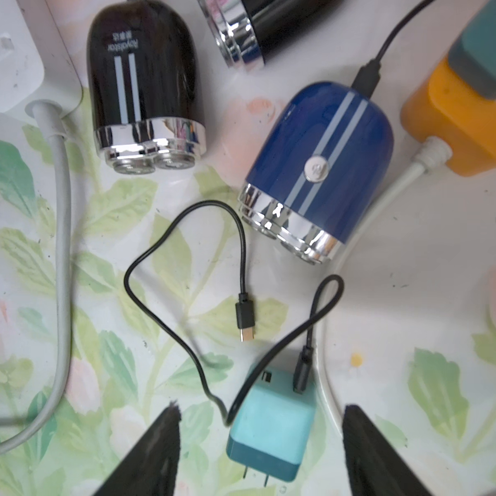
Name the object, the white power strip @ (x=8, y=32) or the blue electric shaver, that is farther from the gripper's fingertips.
the white power strip
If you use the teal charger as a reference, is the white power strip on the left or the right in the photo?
left
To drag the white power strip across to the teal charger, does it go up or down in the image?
down
